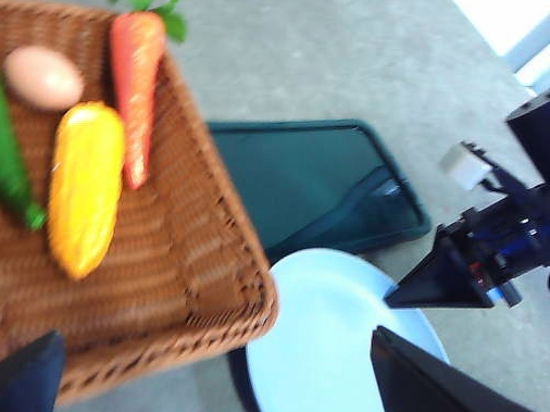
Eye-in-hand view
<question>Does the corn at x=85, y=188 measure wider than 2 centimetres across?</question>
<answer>yep</answer>
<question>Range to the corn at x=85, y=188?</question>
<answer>About 32.6 centimetres from the camera.</answer>
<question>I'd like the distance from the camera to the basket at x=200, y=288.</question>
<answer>It's 36.5 centimetres away.</answer>
